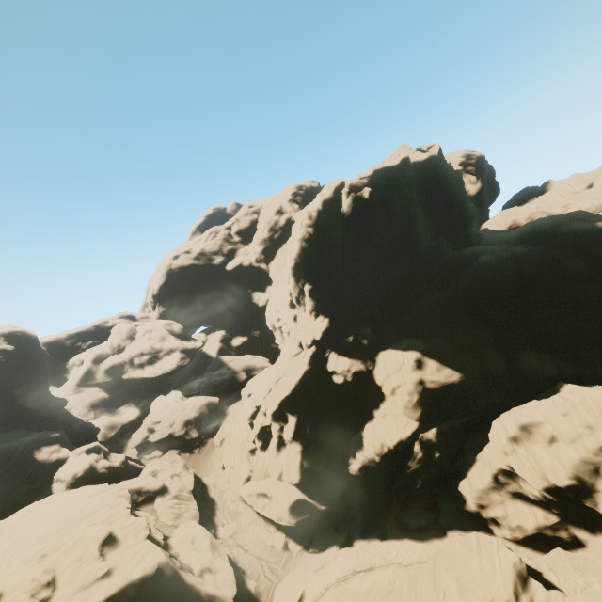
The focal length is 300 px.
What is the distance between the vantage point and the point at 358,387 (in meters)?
40.5

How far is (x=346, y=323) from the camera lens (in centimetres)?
4481

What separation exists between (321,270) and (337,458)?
2515 cm

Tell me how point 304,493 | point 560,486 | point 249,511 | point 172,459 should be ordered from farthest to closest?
point 172,459, point 249,511, point 304,493, point 560,486

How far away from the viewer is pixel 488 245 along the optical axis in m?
46.8

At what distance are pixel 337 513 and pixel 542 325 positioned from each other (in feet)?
114

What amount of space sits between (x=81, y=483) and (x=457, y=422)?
5228cm

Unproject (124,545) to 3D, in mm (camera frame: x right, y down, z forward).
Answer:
(-17789, 24620, 30359)

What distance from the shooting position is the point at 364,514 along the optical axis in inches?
1451

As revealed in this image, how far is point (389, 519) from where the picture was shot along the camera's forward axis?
35.8 metres

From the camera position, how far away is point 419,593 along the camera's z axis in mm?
16516

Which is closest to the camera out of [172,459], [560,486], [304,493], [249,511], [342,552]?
[560,486]

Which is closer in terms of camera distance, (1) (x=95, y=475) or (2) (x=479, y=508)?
(2) (x=479, y=508)

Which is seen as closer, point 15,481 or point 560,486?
point 560,486

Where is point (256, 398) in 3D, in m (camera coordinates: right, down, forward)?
(-7.33, 15.97, 49.38)

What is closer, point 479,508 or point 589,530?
point 589,530

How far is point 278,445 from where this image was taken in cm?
4300

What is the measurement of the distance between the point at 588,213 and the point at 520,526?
4207 centimetres

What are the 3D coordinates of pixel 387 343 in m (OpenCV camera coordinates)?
(11.94, 5.94, 41.75)

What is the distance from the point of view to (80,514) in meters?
33.5

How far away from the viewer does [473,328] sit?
4041 centimetres

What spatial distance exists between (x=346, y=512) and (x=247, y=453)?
17.7 metres

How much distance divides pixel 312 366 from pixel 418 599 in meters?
27.2
